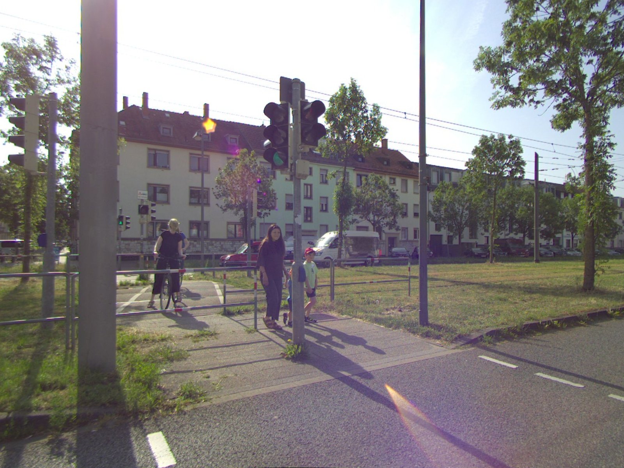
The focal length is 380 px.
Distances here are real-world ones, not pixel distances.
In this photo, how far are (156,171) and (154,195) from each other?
2197 millimetres

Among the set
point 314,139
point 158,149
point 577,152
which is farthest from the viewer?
point 158,149

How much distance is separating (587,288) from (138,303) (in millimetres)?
11236

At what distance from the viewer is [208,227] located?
3717cm

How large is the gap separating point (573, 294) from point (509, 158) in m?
18.6

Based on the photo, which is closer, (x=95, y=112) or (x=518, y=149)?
(x=95, y=112)

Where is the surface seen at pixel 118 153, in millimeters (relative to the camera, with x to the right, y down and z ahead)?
(-16892, -6708, 32875)

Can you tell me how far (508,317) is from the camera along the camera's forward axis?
670 cm

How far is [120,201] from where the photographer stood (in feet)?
108

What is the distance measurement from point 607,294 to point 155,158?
38.1 meters

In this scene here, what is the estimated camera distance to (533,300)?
896cm

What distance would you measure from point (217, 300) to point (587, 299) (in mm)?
8378

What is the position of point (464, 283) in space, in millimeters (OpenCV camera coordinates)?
(4846, 1505, 12437)

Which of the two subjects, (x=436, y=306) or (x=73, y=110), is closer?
(x=73, y=110)

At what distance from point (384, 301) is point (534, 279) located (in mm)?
8019

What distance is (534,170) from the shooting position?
3106cm

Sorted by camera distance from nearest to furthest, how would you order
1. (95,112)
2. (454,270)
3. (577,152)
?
(95,112)
(577,152)
(454,270)

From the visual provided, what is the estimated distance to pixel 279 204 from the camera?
4160 cm

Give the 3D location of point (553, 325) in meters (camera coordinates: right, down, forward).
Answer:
(4.16, 1.51, 6.79)

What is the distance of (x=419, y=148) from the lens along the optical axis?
6.42m

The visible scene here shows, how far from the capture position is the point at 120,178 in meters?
32.9

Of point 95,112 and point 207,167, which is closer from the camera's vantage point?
point 95,112

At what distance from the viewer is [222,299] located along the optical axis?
8376 mm
